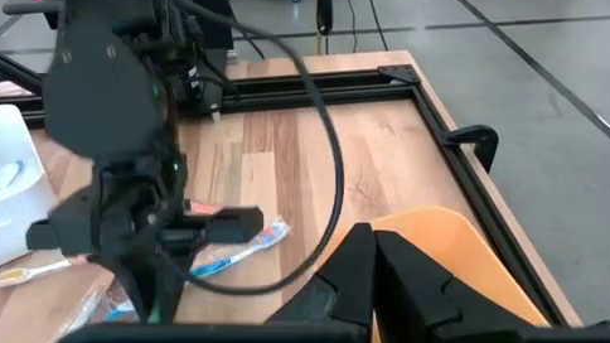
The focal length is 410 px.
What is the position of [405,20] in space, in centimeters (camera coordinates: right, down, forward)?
(78.4, -117.5, 313.7)

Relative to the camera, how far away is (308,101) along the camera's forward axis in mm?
654

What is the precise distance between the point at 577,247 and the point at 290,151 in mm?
1405

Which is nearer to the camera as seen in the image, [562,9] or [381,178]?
[381,178]

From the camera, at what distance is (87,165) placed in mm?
569

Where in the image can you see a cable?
(337, 159)

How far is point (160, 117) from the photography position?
259mm

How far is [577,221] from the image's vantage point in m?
1.553

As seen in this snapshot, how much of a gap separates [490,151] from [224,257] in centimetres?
37.8

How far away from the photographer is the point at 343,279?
0.236ft

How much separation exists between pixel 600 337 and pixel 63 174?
626 millimetres

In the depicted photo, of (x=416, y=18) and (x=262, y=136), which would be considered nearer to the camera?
(x=262, y=136)

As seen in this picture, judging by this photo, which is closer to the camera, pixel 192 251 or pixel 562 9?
pixel 192 251

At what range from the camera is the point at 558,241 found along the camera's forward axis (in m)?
1.485

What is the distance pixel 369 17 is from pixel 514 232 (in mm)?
3088

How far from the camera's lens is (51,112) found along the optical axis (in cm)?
24.5

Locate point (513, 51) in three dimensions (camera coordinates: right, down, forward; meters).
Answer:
(1.423, -0.821, 2.682)

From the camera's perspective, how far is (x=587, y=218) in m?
1.561
